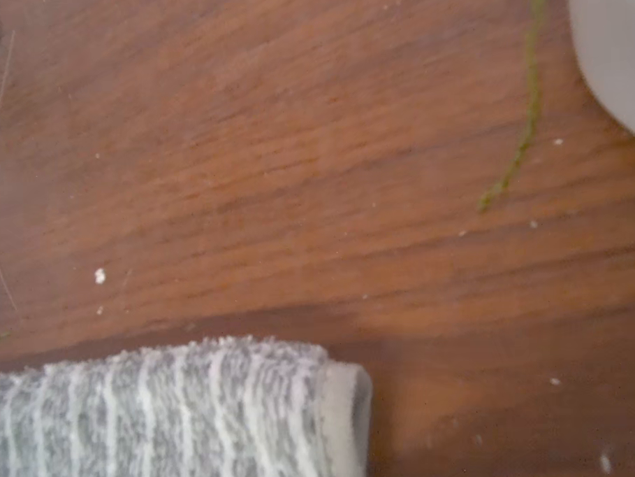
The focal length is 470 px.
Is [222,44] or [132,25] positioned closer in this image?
[222,44]

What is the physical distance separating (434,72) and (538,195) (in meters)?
0.040

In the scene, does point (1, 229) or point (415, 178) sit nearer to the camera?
point (415, 178)

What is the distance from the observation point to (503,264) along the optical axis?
0.327 feet

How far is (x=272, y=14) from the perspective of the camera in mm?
154

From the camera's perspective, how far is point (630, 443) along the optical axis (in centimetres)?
8.0

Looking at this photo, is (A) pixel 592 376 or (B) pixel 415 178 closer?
(A) pixel 592 376

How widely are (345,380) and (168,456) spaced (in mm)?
46

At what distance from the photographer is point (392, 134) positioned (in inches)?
4.77

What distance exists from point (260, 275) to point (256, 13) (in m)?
0.081

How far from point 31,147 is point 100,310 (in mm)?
83

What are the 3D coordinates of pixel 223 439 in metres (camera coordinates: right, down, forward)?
(-0.020, 0.040, 0.096)

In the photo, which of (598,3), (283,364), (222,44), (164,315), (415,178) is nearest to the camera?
(598,3)

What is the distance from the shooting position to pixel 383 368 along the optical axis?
105mm

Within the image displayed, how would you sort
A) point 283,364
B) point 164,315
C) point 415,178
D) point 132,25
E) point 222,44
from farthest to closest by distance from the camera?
point 132,25
point 222,44
point 164,315
point 415,178
point 283,364

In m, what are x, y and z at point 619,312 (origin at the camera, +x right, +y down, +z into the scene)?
(0.058, 0.013, 0.087)

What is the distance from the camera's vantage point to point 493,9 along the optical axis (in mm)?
119

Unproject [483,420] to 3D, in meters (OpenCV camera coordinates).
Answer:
(0.034, 0.035, 0.092)

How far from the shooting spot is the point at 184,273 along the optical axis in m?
0.139

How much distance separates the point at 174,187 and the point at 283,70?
0.047 meters

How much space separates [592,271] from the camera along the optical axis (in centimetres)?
9.2

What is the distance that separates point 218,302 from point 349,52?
2.91 inches

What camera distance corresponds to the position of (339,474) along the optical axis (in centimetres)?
8.4
